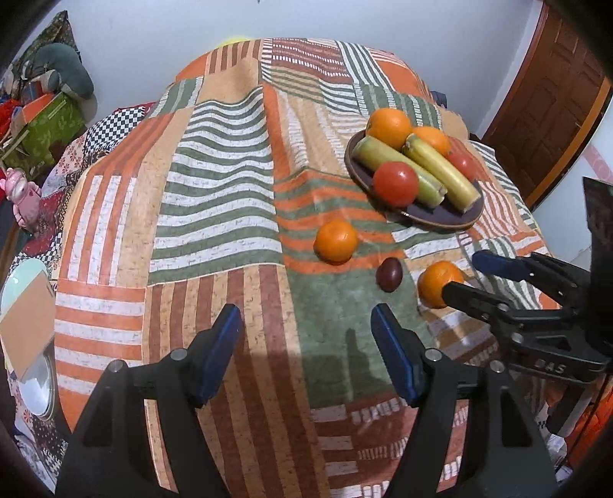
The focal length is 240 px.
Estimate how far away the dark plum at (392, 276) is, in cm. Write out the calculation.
Physical size: about 2.2 cm
Endpoints: (380, 264), (400, 284)
Size in pixels = sqrt((400 - 380)^2 + (284 - 264)^2) = 28 px
Depth = focal length * physical size / size in pixels = 240 * 2.2 / 28 = 18.9 cm
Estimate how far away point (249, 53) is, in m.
0.33
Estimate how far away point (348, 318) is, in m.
0.16
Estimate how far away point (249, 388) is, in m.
0.12
